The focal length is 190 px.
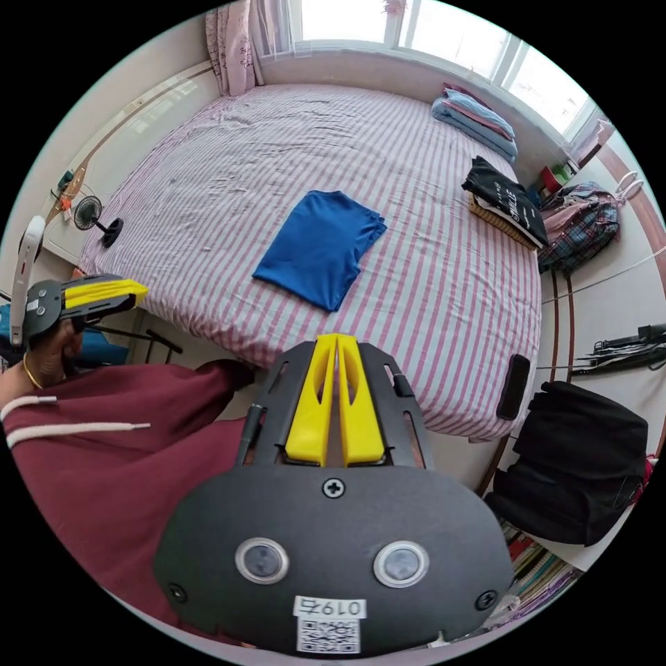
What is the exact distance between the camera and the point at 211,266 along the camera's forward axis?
1.782 feet

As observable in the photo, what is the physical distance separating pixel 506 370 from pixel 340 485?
730mm

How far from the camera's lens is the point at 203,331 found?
1.762ft

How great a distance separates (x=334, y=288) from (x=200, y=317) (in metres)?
0.423

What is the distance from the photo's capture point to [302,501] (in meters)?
0.041

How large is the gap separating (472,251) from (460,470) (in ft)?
4.802

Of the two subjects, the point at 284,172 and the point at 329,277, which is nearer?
the point at 329,277

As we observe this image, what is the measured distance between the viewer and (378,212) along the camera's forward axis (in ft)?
1.865

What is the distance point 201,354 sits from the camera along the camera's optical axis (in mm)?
1146

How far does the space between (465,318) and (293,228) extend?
0.591 meters

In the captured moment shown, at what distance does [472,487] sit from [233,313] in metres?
1.918

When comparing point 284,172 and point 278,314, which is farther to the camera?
point 284,172

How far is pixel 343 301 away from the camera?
0.532 meters

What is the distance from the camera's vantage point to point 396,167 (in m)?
0.603

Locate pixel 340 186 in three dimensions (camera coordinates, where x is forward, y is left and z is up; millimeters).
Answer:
(583, -21, 557)

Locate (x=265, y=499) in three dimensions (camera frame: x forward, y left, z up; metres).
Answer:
(0.040, 0.019, -0.044)

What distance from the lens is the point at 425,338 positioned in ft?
1.648

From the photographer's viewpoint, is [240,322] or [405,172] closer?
[240,322]

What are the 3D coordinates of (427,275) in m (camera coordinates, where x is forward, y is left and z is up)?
(0.532, -0.279, 0.194)

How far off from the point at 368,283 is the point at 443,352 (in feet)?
0.947

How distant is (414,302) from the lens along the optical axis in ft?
1.712
